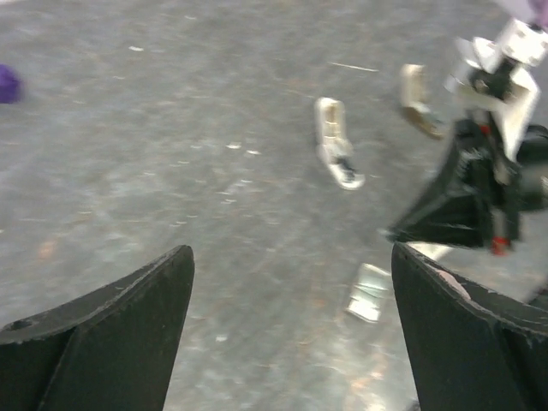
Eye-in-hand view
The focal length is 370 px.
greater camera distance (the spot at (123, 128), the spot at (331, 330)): The spot at (123, 128)
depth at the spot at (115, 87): 48 centimeters
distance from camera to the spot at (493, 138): 24 centimeters
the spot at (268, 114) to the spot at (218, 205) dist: 15 centimeters
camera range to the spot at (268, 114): 49 centimeters
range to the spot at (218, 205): 43 centimeters
